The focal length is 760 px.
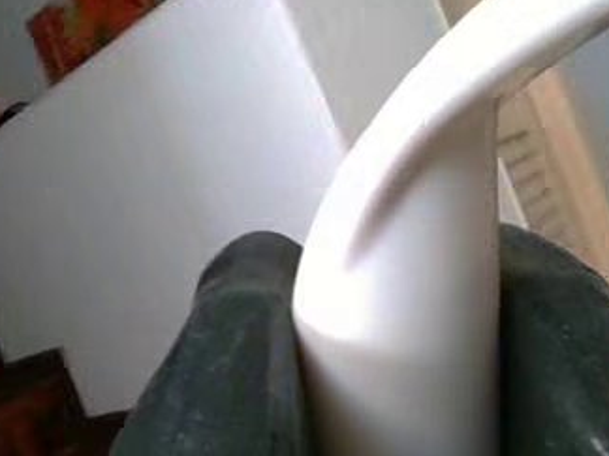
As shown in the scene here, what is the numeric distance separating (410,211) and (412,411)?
19mm

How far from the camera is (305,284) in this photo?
0.069m

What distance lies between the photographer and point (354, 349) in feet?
0.220

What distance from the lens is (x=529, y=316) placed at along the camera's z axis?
0.070 meters

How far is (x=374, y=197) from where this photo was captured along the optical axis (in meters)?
0.064

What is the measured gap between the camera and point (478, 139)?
6.5cm

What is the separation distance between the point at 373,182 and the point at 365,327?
0.042ft

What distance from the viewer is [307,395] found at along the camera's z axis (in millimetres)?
70

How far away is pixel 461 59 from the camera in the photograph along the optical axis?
0.193 feet

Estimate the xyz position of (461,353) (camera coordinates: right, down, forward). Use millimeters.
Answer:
(14, 12, 69)

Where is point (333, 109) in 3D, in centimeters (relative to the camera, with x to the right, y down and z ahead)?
(3.8, -15.1, 97.2)

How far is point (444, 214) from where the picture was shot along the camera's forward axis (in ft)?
0.214

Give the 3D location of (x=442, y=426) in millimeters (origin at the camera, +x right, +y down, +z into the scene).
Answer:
(13, 19, 71)

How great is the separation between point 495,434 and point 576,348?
16 mm

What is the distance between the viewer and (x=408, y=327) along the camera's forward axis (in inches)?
2.62

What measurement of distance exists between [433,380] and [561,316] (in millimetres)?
13
